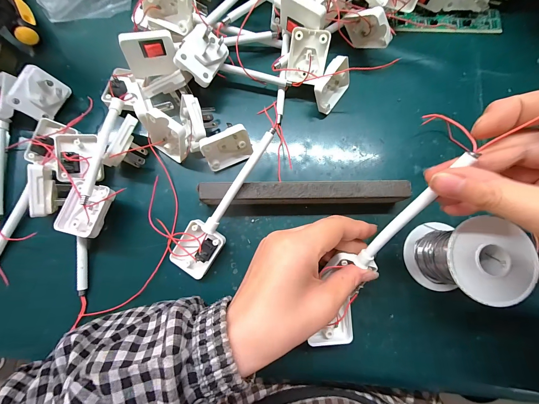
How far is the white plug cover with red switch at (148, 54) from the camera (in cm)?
24.2
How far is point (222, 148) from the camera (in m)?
0.24
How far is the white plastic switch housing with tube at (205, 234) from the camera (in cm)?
22.9
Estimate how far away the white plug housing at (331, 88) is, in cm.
26.2
